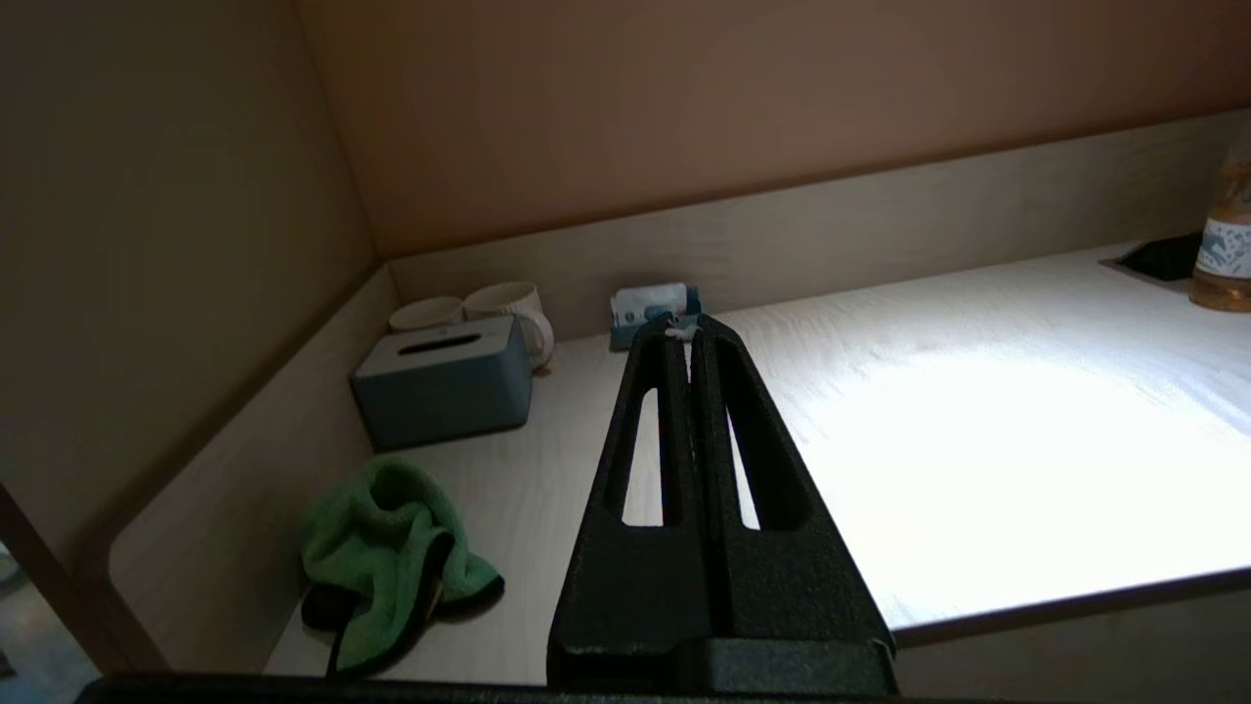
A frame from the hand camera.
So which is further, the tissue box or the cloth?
The tissue box

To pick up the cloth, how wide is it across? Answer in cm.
13.7cm

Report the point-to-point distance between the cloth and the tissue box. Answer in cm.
20.7cm

